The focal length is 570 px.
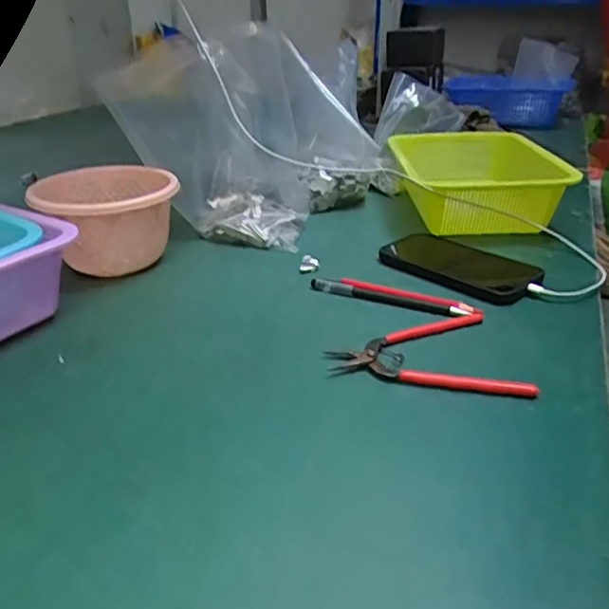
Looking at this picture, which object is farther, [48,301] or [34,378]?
[48,301]

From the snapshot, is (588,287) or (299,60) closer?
(588,287)

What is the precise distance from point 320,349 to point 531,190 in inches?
12.90

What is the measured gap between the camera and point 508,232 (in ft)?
2.25

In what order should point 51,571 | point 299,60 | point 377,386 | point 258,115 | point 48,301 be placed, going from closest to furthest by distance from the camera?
point 51,571 → point 377,386 → point 48,301 → point 258,115 → point 299,60

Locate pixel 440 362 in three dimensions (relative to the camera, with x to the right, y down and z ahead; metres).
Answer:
(0.110, 0.047, 0.459)

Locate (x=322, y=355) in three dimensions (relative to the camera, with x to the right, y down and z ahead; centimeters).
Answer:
(1.5, 4.1, 46.0)

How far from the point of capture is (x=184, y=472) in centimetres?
34.9

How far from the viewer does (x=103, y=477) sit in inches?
13.48

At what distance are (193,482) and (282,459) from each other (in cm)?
5.6

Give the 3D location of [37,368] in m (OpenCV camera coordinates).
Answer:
(-0.212, 0.051, 0.451)

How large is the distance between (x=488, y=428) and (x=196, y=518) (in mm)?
205

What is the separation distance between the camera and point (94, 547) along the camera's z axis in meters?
0.30

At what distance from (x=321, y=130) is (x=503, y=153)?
0.891ft

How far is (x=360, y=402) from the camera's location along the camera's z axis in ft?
1.36

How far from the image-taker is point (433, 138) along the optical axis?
35.42 inches

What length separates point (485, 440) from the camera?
385 mm

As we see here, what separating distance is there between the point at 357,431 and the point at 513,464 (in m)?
0.10

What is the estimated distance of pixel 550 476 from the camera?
0.36 m

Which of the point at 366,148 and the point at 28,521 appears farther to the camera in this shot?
the point at 366,148

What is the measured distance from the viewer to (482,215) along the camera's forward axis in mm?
669

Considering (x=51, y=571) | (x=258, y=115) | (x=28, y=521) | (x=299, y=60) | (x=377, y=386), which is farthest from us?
(x=299, y=60)

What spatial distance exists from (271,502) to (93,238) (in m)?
0.35
